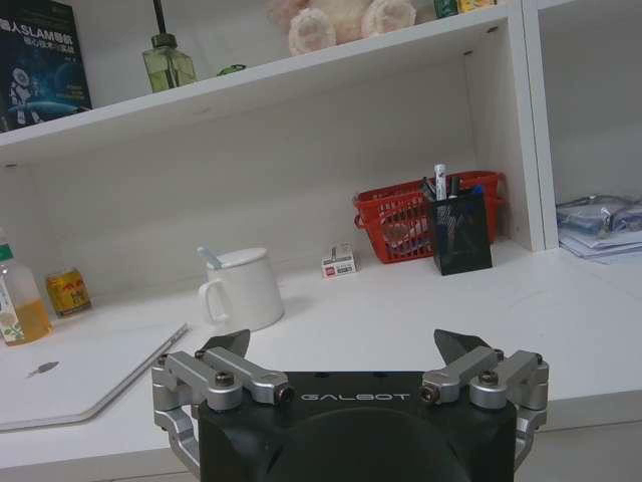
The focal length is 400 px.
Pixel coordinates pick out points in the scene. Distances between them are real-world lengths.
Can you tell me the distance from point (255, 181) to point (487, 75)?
18.70 inches

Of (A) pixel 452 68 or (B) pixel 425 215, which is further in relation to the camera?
(A) pixel 452 68

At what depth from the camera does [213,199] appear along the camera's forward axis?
853 mm

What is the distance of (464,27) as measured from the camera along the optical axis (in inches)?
20.77

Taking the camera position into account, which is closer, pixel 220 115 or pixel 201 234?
pixel 220 115

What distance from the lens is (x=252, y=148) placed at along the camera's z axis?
81.9 cm

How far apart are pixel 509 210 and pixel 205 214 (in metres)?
0.603

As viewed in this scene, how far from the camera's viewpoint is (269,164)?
823 millimetres

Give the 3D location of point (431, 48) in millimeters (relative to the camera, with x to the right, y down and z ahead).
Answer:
(166, -303, 603)

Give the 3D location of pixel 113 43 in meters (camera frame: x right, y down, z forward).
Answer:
(-0.429, -0.414, 0.799)

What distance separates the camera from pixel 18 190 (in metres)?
0.839

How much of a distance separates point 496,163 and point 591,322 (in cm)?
38.1

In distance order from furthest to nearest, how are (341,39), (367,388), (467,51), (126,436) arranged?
(467,51) > (341,39) > (126,436) > (367,388)

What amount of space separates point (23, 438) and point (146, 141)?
0.622 meters

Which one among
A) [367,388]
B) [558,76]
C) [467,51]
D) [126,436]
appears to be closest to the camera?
[367,388]

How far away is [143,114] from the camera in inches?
24.90

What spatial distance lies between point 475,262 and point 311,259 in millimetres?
359

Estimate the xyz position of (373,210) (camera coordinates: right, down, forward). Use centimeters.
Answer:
(8.2, -5.9, 64.7)

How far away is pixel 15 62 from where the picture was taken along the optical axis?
2.260 feet

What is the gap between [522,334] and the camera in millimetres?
369

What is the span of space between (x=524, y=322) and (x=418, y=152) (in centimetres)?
48.0

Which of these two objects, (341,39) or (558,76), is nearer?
(341,39)

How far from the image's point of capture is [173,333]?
1.750ft
